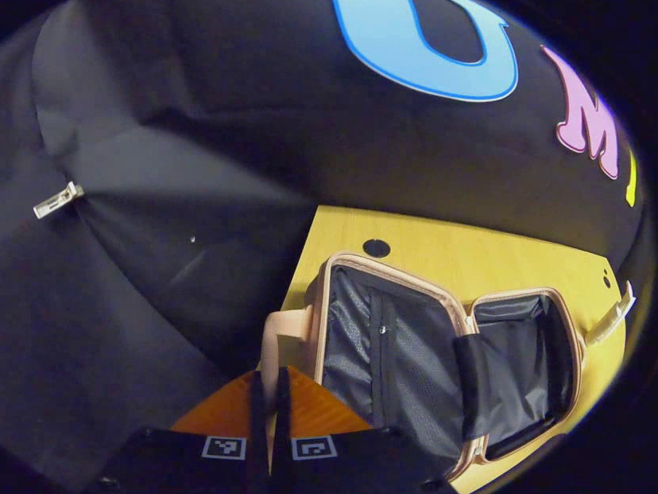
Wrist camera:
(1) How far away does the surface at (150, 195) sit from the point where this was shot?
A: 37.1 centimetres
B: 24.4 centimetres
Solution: A
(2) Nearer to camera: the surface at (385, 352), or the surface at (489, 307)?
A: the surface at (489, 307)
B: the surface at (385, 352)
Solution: B
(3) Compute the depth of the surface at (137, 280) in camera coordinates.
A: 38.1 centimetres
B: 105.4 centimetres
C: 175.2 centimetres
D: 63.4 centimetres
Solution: A
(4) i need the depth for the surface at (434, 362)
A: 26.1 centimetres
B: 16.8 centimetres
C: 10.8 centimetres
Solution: A
